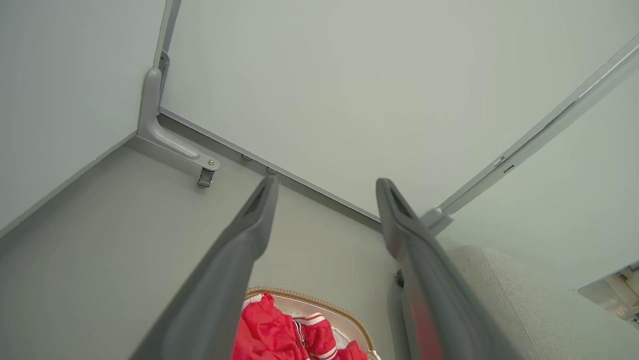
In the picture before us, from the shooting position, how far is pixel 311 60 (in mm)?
602

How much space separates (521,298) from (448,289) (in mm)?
632

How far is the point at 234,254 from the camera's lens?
70mm

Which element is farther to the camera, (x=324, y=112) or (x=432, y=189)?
(x=432, y=189)

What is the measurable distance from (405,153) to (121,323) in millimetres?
767

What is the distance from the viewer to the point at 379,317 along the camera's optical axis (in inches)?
27.25

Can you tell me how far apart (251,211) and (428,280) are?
60mm

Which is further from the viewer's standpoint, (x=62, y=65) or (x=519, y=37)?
(x=519, y=37)

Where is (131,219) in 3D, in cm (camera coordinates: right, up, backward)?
(-41.8, -10.6, -52.4)

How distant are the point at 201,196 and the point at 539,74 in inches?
37.00

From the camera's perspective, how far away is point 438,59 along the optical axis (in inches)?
23.15

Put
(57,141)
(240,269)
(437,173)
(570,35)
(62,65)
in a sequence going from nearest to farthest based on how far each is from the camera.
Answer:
1. (240,269)
2. (62,65)
3. (57,141)
4. (570,35)
5. (437,173)

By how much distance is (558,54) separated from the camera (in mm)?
562

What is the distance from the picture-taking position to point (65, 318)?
0.362 meters

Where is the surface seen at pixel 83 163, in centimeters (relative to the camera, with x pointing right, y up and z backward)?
(-45.4, 1.6, -44.4)

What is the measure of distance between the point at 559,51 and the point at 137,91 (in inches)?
38.58

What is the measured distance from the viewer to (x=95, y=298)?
40.1 cm

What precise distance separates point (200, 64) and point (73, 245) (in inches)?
18.95

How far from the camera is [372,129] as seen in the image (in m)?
0.704

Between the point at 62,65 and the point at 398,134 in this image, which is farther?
the point at 398,134

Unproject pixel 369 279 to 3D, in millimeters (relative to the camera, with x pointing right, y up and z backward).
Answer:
(158, -346, -772)

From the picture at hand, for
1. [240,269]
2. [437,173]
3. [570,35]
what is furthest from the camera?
[437,173]

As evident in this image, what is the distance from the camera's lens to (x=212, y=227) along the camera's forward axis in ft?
2.014
